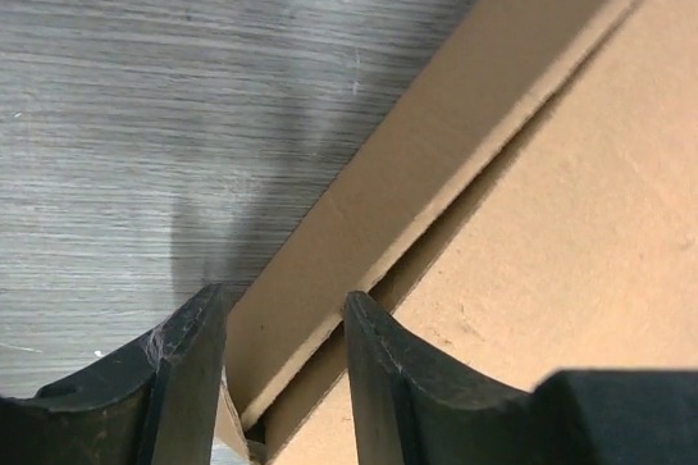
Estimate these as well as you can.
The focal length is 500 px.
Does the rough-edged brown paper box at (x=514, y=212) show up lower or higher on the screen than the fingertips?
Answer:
higher
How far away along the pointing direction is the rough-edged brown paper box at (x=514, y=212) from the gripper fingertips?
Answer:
0.5 in
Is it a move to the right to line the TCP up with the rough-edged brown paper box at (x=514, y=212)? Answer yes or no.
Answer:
yes
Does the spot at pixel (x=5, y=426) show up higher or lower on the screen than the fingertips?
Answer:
lower
